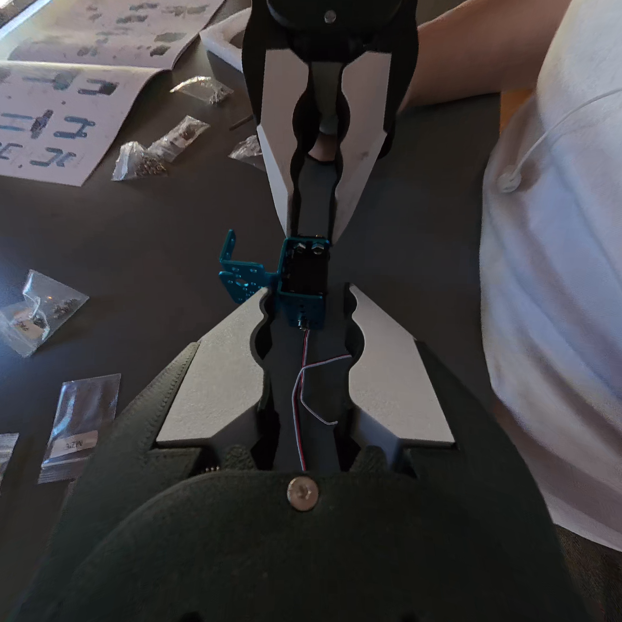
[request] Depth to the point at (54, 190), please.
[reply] In camera coordinates, the point at (54, 190) has a depth of 269 mm.
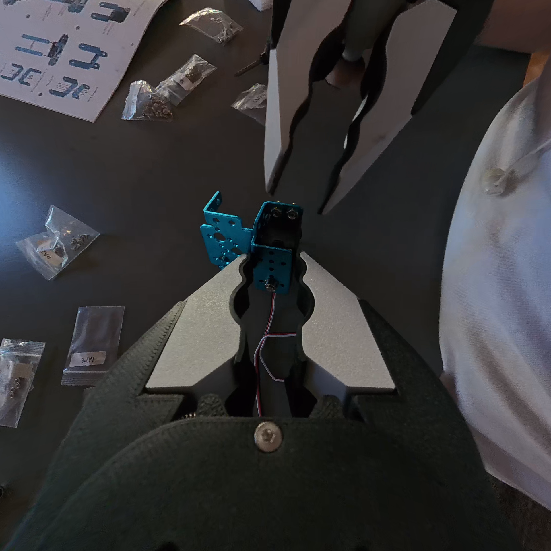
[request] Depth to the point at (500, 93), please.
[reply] In camera coordinates, the point at (500, 93) has a depth of 205 mm.
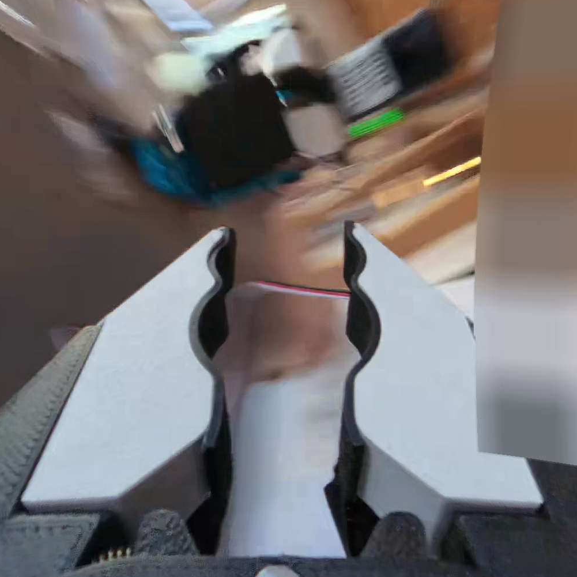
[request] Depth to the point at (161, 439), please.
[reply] In camera coordinates, the point at (161, 439) has a depth of 72 mm.
